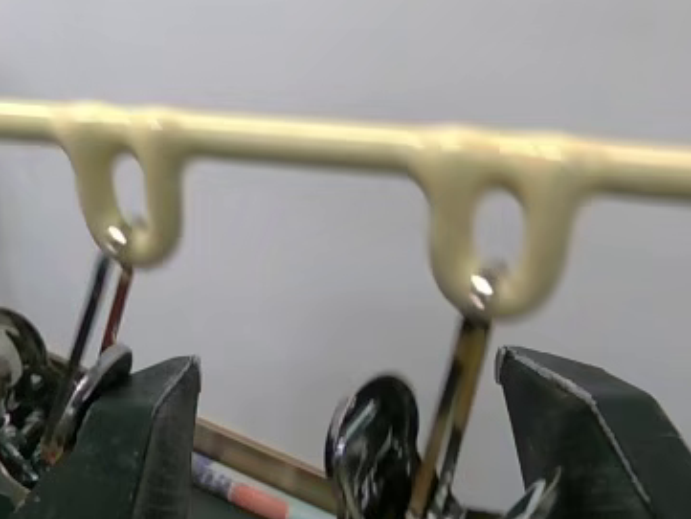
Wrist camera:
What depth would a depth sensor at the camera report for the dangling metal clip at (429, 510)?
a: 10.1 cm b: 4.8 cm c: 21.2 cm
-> a
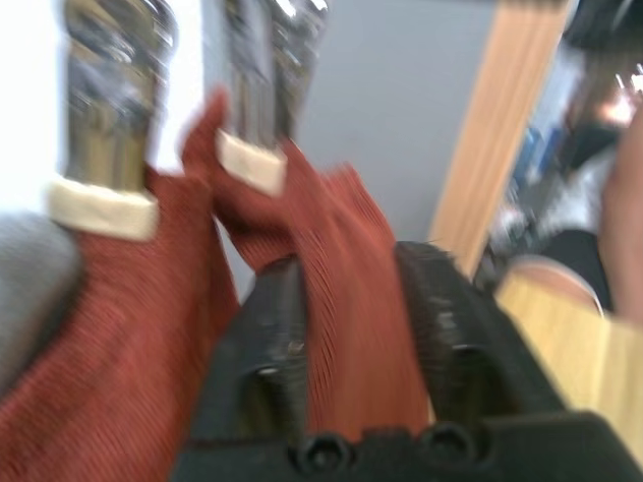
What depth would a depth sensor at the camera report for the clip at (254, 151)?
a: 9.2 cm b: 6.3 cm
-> a
